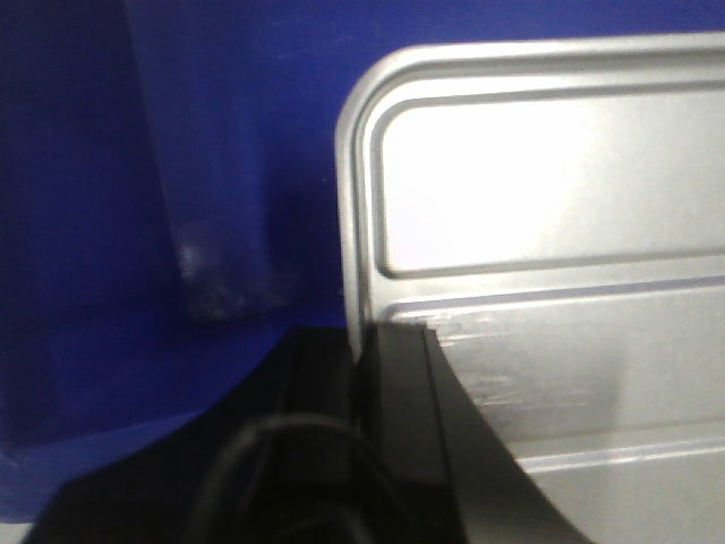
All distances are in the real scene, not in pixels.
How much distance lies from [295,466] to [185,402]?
0.109 meters

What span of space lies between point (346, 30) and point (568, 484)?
0.268 metres

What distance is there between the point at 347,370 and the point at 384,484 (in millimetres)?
32

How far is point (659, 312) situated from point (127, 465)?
0.387 ft

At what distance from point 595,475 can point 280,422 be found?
95 mm

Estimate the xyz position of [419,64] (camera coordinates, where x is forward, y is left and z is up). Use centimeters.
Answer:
(11.1, -1.4, 3.6)

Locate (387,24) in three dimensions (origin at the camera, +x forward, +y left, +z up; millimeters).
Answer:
(326, -22, 130)

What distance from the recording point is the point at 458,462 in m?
0.072

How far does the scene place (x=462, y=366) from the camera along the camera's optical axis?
12.9 centimetres

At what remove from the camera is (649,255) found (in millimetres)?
129

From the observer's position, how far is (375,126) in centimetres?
11.5

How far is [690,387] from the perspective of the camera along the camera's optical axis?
5.28 inches

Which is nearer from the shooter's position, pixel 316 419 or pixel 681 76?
pixel 316 419

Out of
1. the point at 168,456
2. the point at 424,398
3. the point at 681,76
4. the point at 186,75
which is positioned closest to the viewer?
the point at 168,456

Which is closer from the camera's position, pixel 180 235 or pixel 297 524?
pixel 297 524

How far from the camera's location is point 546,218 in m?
0.126

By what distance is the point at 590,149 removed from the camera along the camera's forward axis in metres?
0.123

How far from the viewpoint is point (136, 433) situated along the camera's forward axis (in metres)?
0.159

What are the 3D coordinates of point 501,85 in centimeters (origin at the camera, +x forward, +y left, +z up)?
(11.6, -3.1, 3.3)

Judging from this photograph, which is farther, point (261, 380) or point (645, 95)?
point (645, 95)

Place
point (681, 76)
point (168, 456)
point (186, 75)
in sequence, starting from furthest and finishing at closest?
point (186, 75) → point (681, 76) → point (168, 456)

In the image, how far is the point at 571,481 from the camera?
13.7 cm
